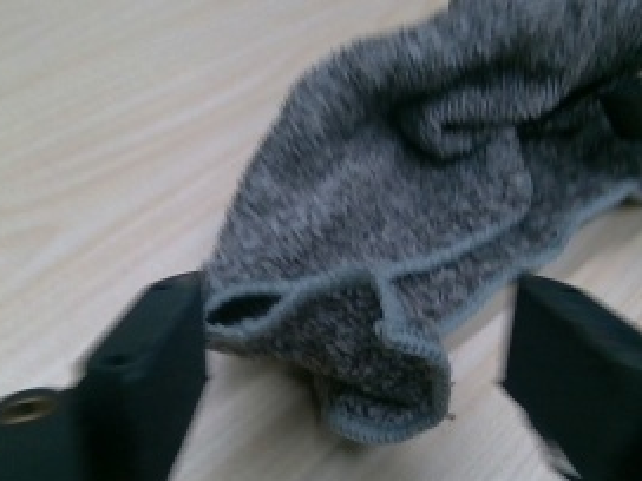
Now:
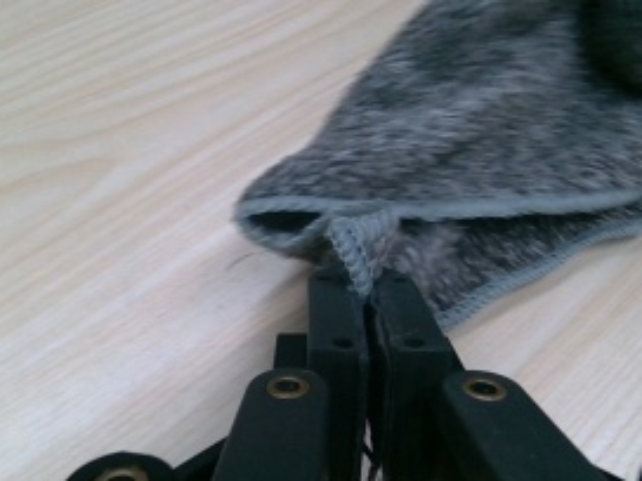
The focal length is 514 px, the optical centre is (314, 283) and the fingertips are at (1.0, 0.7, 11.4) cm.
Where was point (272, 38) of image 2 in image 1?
[210, 105]
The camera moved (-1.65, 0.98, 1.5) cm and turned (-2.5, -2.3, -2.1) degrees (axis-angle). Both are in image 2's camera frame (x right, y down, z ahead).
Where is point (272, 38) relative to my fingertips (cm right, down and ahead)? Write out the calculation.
In image 1: (210, 105)
Lens distortion: small
With the camera's turn undone = (210, 105) rotated by (2.5, 2.3, 2.1) degrees = (237, 77)
Shift in y = 77 − 38 = 39 px
Pixels from centre = 77 − 283 = -206 px
Depth = (focal length × move down − pixels from centre × move ahead) ÷ shift = (514 × 0.98 − (-206) × 1.5) ÷ 39 = (503.72 − (-309)) ÷ 39 = 812.72 ÷ 39 = 20.8 cm
Right of the camera = (x − centre x) × depth ÷ focal length = (272 − 314) × 20.8 ÷ 514 = -1.7 cm
Down from the camera = (y − centre y) × depth ÷ focal length = (38 − 283) × 20.8 ÷ 514 = -9.9 cm
Offset = (right, down, depth) − fingertips = (-1.7, -9.9, 20.8) − (1.0, 0.7, 11.4) = (-2.7, -10.6, 9.4) cm
Would the fingertips close on that exact spot? no
